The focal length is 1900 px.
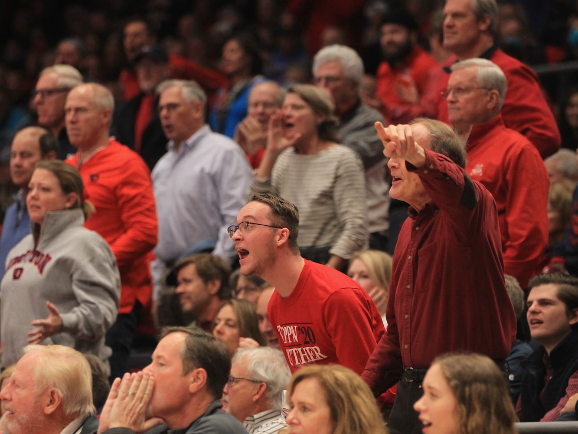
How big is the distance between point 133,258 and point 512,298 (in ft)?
10.1

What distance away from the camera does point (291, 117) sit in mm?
11086

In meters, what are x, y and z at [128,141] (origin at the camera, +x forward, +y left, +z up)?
(15.75, 1.32, 0.63)

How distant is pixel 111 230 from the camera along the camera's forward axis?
37.5ft

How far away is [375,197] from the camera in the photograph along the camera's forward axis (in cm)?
1215

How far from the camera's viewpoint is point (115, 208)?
11.5 m

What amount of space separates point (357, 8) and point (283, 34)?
1.01 metres

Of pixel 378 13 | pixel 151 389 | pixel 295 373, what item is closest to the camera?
pixel 295 373

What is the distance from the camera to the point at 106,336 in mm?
10999

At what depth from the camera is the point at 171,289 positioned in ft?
38.1

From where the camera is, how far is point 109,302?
992cm

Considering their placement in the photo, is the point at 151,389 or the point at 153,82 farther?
the point at 153,82

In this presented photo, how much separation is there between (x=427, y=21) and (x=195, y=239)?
6.38 meters

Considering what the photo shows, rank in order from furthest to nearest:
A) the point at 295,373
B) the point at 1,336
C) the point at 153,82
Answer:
the point at 153,82
the point at 1,336
the point at 295,373

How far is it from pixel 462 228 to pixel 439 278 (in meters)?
0.34

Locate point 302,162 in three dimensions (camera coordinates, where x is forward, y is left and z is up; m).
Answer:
(11.09, -0.08, 0.31)

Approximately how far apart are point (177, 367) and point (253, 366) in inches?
48.9

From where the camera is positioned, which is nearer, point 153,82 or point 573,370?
point 573,370

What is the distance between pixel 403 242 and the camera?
22.4ft

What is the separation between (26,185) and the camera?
38.3ft

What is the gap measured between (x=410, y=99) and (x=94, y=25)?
10628 mm

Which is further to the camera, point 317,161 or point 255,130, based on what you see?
point 255,130

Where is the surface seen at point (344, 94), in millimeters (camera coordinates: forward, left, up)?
(12368, -363, 795)
